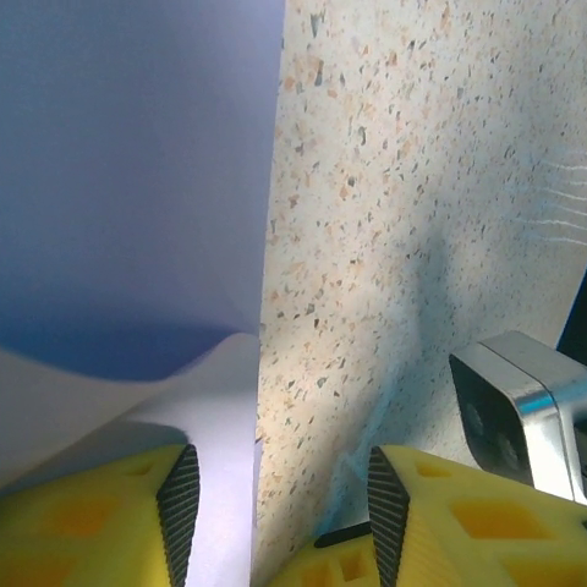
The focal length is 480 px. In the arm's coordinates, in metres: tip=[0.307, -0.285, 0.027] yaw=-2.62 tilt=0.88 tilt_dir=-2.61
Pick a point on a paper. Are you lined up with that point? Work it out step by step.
Paper: pixel (81, 182)
Spot straight below the gripper: (219, 427)
Gap right in the picture ~ -0.020 m
Gap up in the picture ~ 0.057 m
Picture right, in the arm's axes = (cos(yaw), sin(yaw)) = (cos(-2.62), sin(-2.62)) = (-0.867, -0.498)
Picture up, in the arm's axes = (-sin(yaw), cos(yaw)) = (0.498, -0.867)
Move = gap right * picture right + gap up * picture up = -0.020 * (-0.867, -0.498) + 0.057 * (0.498, -0.867) = (0.046, -0.039) m
New position = tip + move = (0.307, -0.285) + (0.046, -0.039) = (0.353, -0.324) m
Distance to move = sqrt(0.046**2 + (-0.039)**2) = 0.060 m
Lined up (within 0.02 m)? 0.060 >= 0.02, so no
